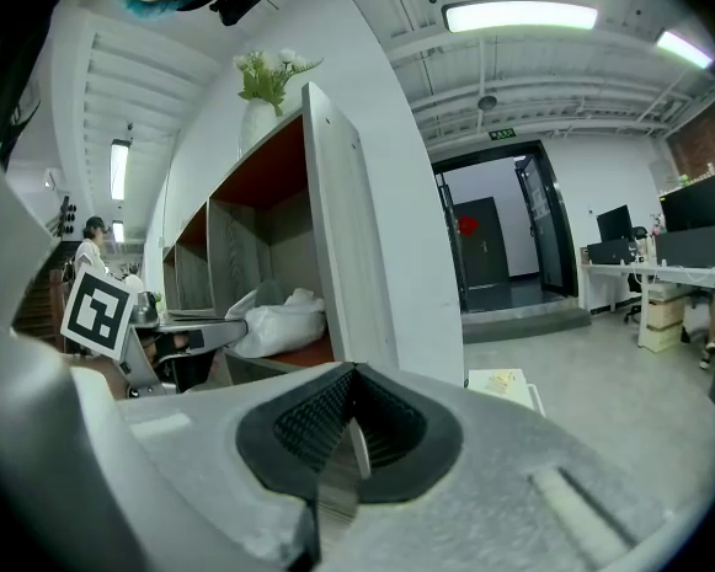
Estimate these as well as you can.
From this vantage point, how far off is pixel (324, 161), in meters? 0.156
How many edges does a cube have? Twelve
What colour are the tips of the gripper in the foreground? Black
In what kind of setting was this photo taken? An indoor office or workspace
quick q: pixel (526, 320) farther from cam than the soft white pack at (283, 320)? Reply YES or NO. YES
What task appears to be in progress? A gripper appears to be working near a shelving unit that holds a soft white bundle, though the exact task is not clear.
